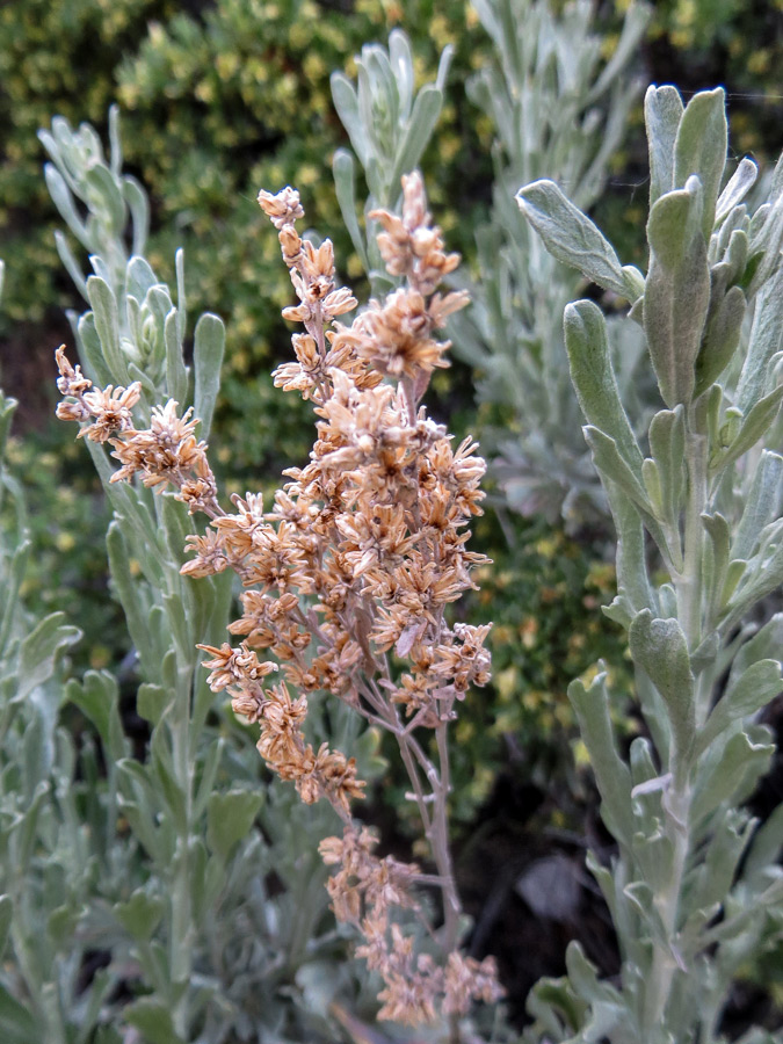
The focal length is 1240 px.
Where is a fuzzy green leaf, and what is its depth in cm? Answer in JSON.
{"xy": [676, 291], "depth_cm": 14.3}
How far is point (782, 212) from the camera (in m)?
0.142
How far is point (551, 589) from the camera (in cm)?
27.2
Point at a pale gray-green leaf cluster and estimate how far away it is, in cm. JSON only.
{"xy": [383, 136], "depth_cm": 20.7}
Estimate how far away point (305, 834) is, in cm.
20.8
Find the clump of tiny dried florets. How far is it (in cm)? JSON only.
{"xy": [348, 568], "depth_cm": 14.7}
